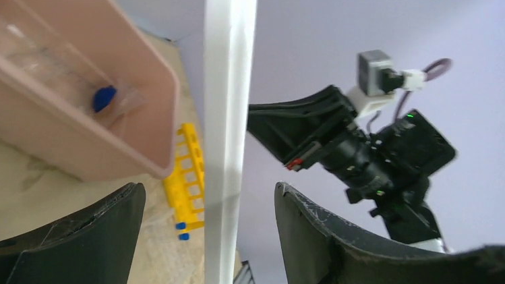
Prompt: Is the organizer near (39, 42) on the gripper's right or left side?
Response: left

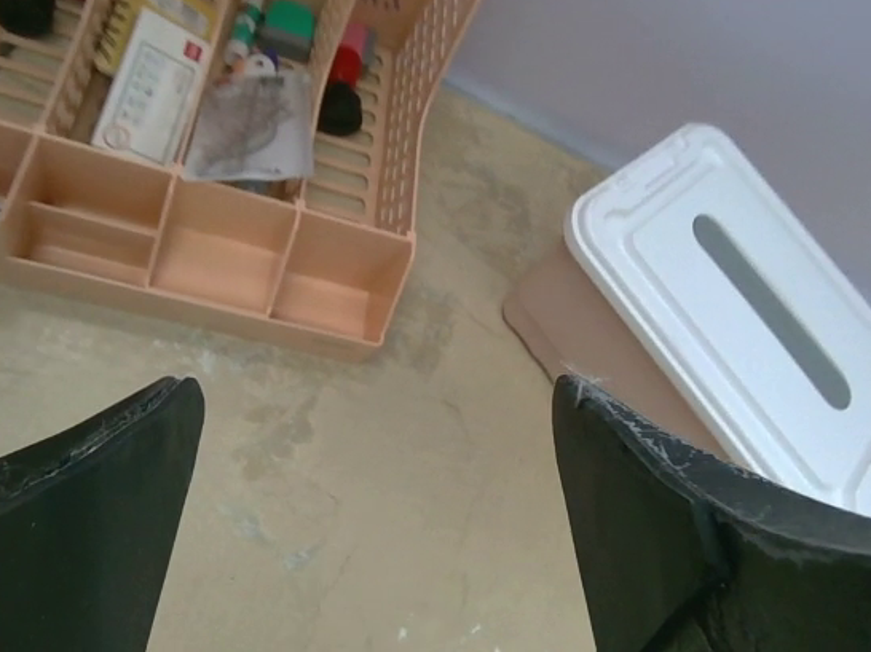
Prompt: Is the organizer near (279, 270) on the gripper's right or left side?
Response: left

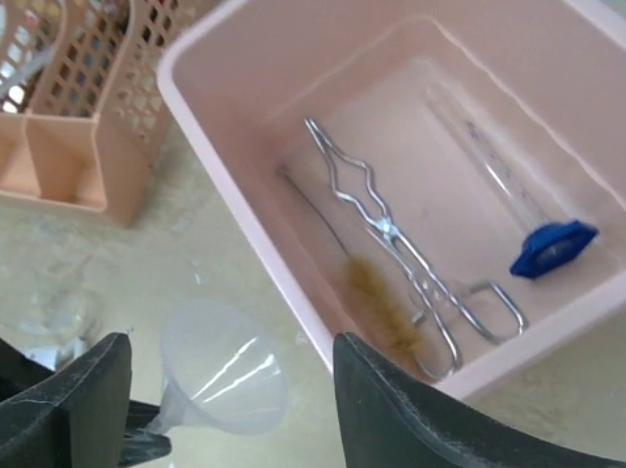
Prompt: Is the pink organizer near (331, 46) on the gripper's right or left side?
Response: right

